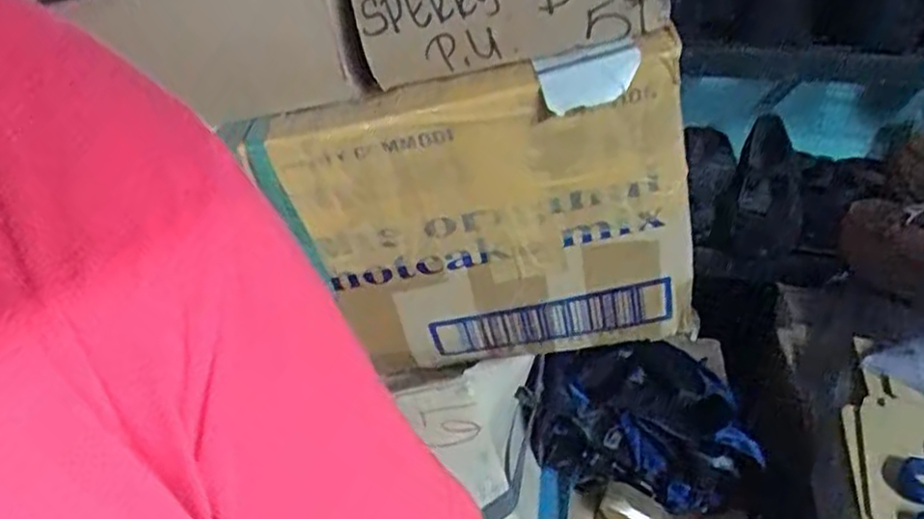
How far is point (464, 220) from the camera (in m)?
0.447
